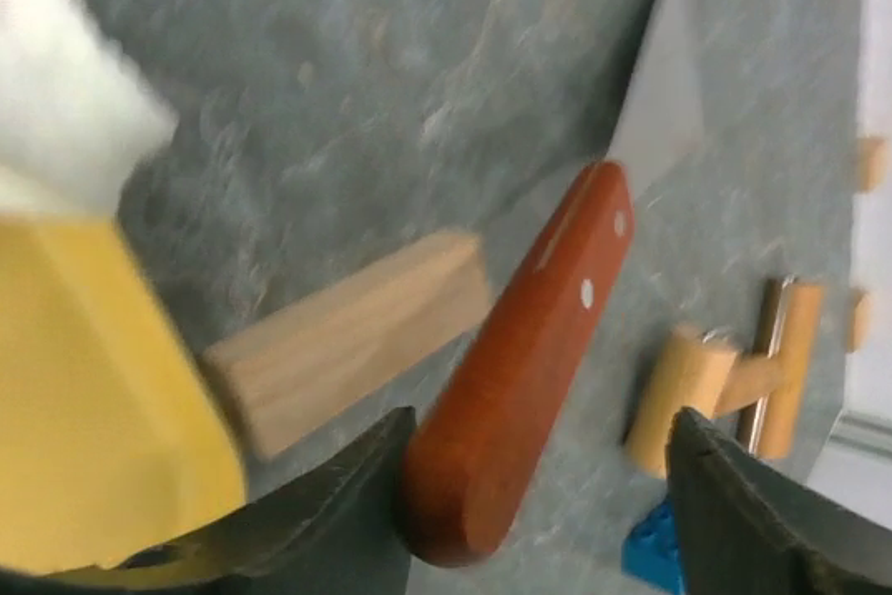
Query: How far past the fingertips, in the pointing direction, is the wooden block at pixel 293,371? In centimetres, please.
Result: About 1.9 centimetres.
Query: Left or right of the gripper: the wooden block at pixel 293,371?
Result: Left!
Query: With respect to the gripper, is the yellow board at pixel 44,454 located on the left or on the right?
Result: The answer is left.
